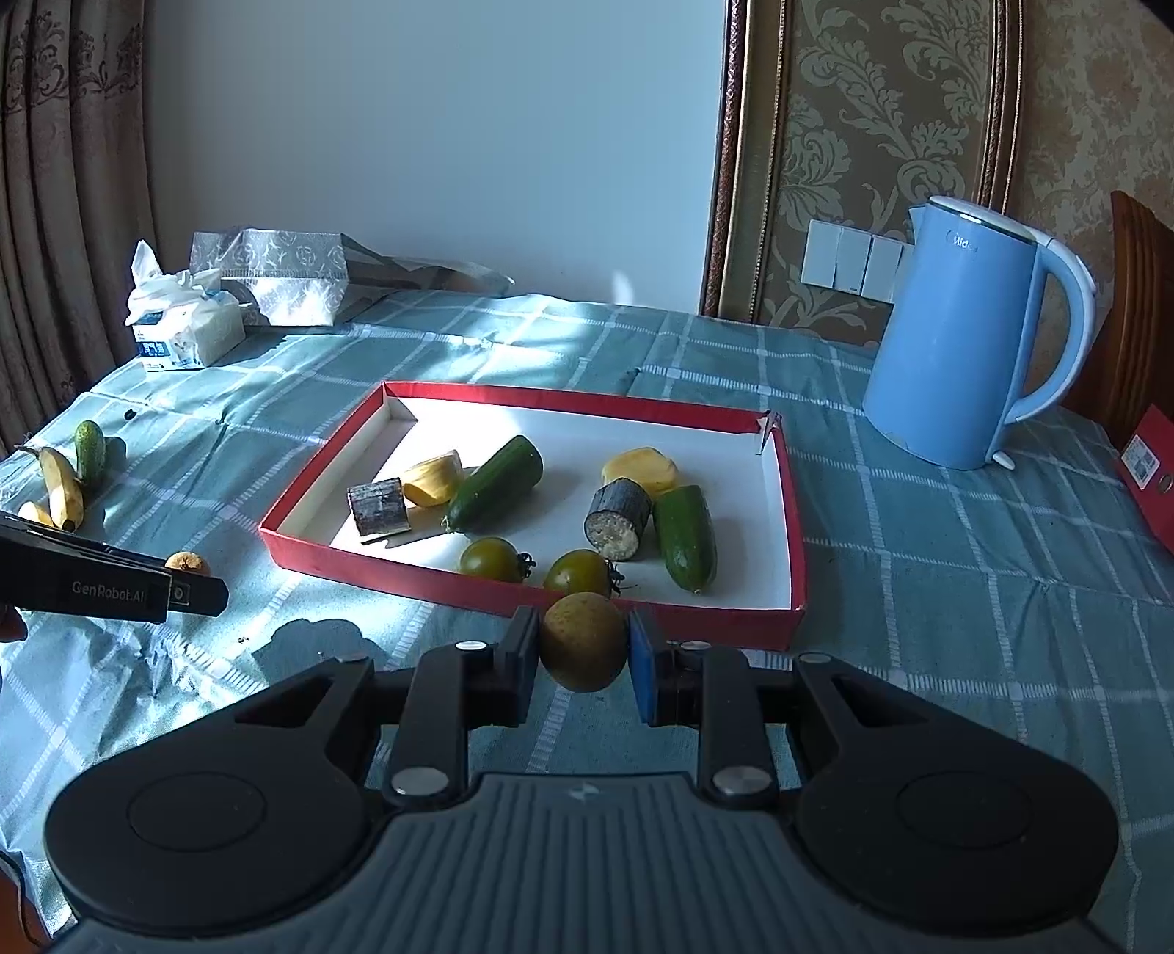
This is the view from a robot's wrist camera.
Relative to the cucumber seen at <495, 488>, the red box seen at <299, 544> is on the left in the image.
For the blue kettle versus the red box seen at <299, 544> in the camera frame, the vertical direction is up.
The red box seen at <299, 544> sits, compared with the blue kettle, to the left in the photo.
